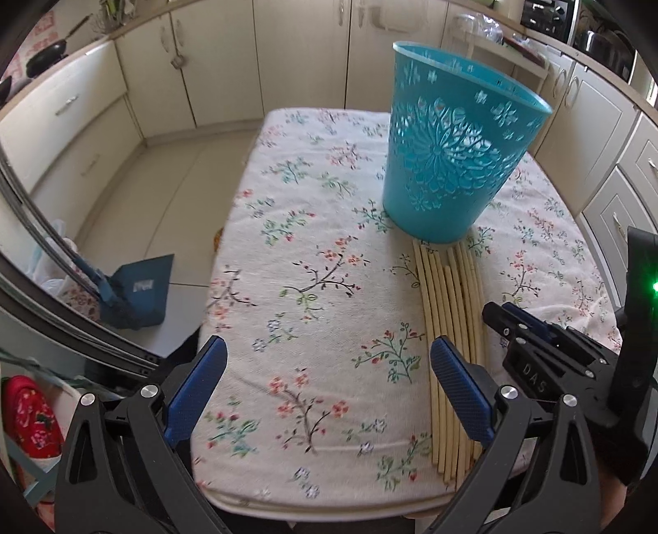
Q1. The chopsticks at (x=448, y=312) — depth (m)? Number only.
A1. 0.185

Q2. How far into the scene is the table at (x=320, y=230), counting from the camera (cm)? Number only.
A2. 22.5

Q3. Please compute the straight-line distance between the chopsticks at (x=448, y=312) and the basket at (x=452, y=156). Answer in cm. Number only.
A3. 11.9

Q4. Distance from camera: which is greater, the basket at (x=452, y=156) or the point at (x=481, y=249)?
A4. point at (x=481, y=249)

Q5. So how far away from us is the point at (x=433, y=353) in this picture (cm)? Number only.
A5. 10.4

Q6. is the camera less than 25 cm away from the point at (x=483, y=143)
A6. Yes

